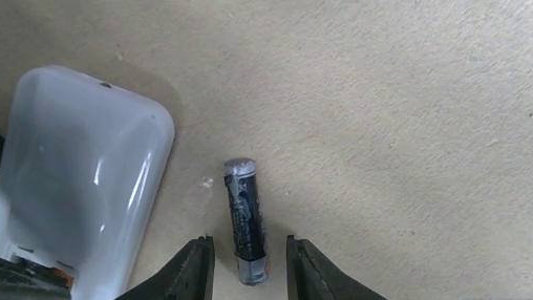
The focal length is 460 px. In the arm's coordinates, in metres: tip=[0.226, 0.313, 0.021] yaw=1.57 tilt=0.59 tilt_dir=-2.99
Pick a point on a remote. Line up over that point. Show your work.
Remote: at (81, 161)
Spot straight below the gripper: (250, 237)
Gap right in the picture ≈ -0.050 m
Gap up in the picture ≈ 0.027 m
Picture right, in the arm's axes = (cos(yaw), sin(yaw)) = (cos(1.57), sin(1.57)) = (0.001, 1.000)
Picture up, in the arm's axes = (-sin(yaw), cos(yaw)) = (-1.000, 0.001)
Move = gap right * picture right + gap up * picture up = -0.050 * (0.001, 1.000) + 0.027 * (-1.000, 0.001) = (-0.027, -0.050) m
New position = tip + move = (0.226, 0.313) + (-0.027, -0.050) = (0.199, 0.263) m
Distance to move = sqrt((-0.027)^2 + (-0.050)^2) = 0.057 m
Lined up before moving (within 0.02 m)? 0.057 >= 0.02, so no
